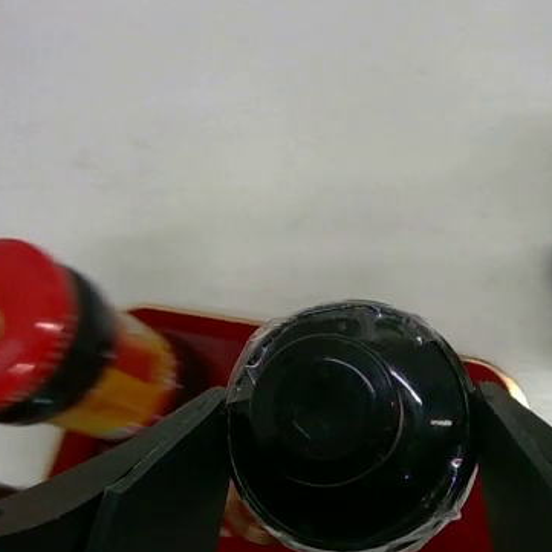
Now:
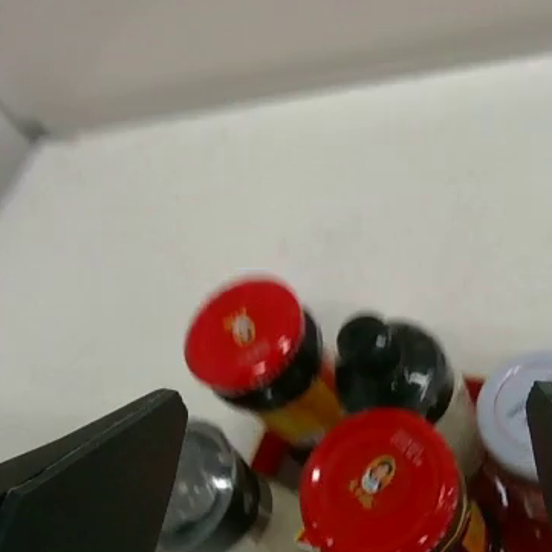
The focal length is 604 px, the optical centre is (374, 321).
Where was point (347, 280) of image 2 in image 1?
[166, 202]
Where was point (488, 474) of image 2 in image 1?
hidden
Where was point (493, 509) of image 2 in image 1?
hidden
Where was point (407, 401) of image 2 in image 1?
hidden
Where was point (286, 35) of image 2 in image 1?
out of view
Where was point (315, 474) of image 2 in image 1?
hidden
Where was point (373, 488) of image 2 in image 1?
out of view
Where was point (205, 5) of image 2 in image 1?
out of view
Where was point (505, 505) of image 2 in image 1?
hidden
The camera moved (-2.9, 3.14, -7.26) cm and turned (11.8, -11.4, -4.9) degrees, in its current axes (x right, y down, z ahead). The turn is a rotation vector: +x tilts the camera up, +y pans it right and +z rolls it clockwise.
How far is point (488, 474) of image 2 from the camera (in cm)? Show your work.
In image 1: hidden, so can't triangulate
Depth ≈ 35.9 cm
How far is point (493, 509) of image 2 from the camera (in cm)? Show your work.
In image 1: hidden, so can't triangulate
Depth ≈ 35.0 cm
